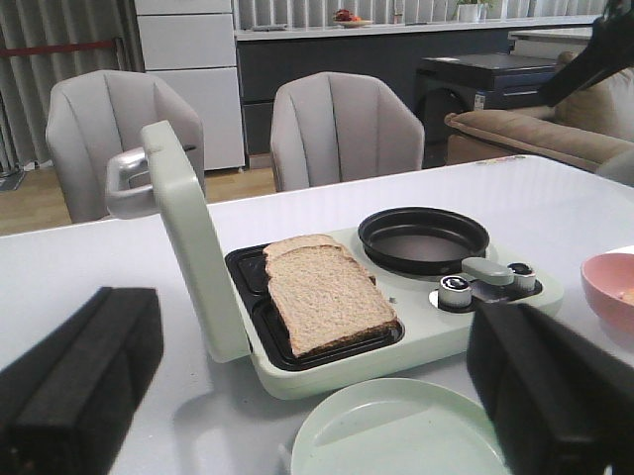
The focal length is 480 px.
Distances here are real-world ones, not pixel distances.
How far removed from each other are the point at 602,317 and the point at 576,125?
154.2cm

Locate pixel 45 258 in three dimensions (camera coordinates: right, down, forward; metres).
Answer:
(-0.418, 0.066, 0.751)

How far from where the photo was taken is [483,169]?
1097 millimetres

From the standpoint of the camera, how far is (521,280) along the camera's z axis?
1.714 feet

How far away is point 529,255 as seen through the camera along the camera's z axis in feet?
2.377

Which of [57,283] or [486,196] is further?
[486,196]

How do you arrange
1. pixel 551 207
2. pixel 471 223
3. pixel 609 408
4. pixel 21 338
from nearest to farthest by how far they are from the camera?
1. pixel 609 408
2. pixel 21 338
3. pixel 471 223
4. pixel 551 207

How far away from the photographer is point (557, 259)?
2.329 ft

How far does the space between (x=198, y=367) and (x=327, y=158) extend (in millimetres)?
1056

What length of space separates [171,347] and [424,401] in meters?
0.277

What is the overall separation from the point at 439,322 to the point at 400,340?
50 mm

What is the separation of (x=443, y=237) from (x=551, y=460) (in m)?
0.608

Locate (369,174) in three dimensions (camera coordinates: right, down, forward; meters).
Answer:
(0.164, -0.129, 1.527)

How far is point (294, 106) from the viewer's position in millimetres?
1435

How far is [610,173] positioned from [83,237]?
103.1cm

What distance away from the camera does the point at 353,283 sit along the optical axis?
503 millimetres

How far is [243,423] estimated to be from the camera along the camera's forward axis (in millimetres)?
445

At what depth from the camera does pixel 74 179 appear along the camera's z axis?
1.517 metres

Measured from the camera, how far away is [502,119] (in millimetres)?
1814

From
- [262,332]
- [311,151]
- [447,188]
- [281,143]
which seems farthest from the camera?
[311,151]

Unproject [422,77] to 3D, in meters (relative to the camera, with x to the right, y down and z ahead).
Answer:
(0.536, -0.708, 2.500)

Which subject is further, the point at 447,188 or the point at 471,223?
the point at 447,188
